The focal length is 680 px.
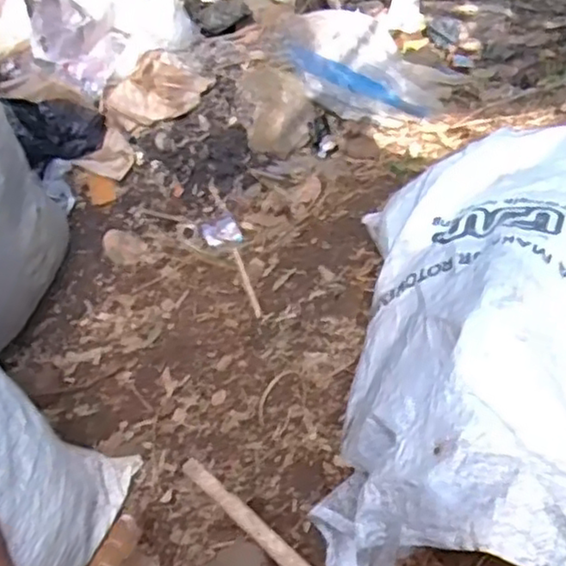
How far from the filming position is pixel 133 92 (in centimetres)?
140.7

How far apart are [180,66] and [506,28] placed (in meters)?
1.34

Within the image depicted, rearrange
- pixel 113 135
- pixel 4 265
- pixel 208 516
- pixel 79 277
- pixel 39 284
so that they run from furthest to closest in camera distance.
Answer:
pixel 113 135 → pixel 79 277 → pixel 39 284 → pixel 4 265 → pixel 208 516

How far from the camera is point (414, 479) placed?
1.755ft

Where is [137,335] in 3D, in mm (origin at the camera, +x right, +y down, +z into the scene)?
(-248, 89, 1195)

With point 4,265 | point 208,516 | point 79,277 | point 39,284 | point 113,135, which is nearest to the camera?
point 208,516

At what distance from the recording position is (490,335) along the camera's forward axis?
0.60m

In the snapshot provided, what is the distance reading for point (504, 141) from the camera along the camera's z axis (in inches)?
40.00

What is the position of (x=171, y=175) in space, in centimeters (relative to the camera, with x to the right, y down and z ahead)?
(-22.3, -21.8, 137.6)

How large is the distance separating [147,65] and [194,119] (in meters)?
0.15

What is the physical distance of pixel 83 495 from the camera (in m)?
0.95

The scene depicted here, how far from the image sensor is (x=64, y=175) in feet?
4.50

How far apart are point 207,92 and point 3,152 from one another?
536mm

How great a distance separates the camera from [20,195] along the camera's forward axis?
1051mm

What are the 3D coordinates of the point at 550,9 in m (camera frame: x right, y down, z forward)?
(0.989, -1.011, 2.398)

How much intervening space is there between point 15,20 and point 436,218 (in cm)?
123.6

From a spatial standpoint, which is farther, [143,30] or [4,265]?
[143,30]

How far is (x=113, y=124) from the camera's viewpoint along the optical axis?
1.44 meters

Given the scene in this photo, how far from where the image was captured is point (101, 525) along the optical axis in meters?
0.95

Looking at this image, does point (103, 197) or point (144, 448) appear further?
point (103, 197)

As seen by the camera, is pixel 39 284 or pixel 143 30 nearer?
pixel 39 284

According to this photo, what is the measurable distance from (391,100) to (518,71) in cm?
68.9

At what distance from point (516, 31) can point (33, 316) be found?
1.88 metres
